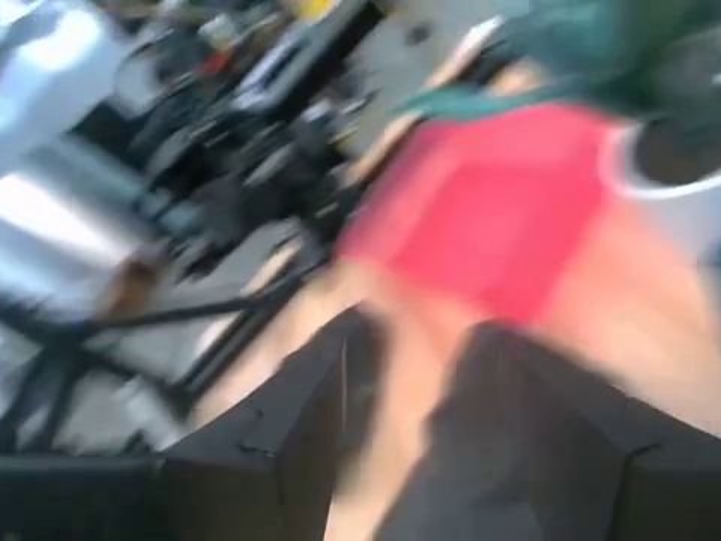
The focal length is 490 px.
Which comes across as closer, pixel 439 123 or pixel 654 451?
pixel 654 451

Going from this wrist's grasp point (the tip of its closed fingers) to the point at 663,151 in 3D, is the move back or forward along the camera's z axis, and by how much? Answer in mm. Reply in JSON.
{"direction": "forward", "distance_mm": 189}

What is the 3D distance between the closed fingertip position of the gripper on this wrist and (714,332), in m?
0.27

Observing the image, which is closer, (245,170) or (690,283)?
(690,283)

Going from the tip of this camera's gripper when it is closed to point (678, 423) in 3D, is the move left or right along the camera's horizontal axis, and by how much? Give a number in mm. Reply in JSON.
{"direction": "right", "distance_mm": 29}

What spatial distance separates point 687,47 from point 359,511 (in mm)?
392

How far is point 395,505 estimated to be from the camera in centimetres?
34.1

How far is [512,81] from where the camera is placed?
0.61 meters

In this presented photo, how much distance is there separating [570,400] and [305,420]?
0.04m

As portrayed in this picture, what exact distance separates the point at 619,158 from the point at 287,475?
32.1 cm

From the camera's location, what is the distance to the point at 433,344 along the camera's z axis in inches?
17.89

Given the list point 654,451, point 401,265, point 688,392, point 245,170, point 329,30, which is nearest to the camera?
point 654,451

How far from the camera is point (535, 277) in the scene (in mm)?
379

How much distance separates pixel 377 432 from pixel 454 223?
0.24m

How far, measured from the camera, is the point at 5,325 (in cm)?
66.1

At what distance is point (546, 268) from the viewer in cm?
38.2

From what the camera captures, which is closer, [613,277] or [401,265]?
[613,277]

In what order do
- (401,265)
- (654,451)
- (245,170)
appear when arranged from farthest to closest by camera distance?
1. (401,265)
2. (245,170)
3. (654,451)

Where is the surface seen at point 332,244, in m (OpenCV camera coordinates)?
(-0.040, -0.038, 0.707)

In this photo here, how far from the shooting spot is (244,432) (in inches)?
2.43

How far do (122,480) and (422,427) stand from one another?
0.40 metres

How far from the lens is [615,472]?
63 millimetres

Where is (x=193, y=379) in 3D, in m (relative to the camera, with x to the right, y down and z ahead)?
(-0.276, 0.180, 0.808)

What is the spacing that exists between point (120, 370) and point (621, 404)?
0.79 m

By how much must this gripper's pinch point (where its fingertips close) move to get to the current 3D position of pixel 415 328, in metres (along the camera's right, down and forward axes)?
(0.041, 0.040, 0.379)

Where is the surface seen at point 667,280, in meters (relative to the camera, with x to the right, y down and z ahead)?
(0.208, 0.007, 0.317)

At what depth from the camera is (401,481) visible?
0.39 m
